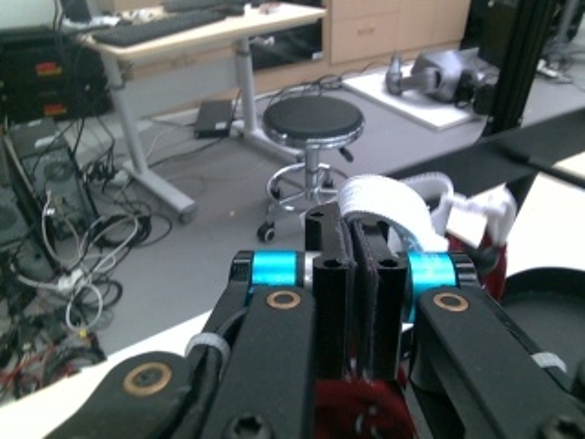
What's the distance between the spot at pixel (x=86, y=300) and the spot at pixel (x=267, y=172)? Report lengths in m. Around 0.92 meters.
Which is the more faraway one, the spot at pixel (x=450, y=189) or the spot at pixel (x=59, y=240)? The spot at pixel (x=59, y=240).
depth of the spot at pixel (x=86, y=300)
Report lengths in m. Around 1.23 meters.
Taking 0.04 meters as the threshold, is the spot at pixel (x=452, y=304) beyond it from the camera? Yep.
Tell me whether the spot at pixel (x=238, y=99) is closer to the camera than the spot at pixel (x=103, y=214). Nope.
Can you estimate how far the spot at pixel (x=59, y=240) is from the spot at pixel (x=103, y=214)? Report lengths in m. Around 0.20 meters.
